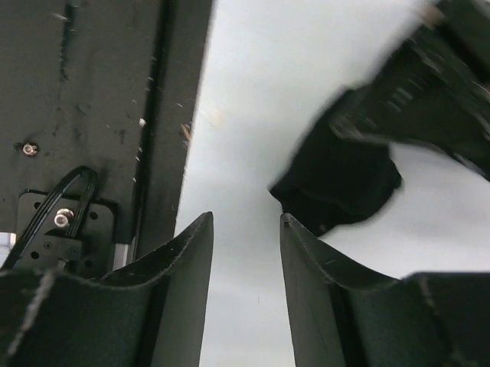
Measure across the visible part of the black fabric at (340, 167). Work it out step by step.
Actual size ≈ 8.0 cm
Edges: (305, 138), (383, 204)
Size in the image = √((383 − 305)² + (204 − 138)²) = 102 px
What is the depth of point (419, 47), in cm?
14.0
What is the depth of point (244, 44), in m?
0.217
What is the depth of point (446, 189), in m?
0.253
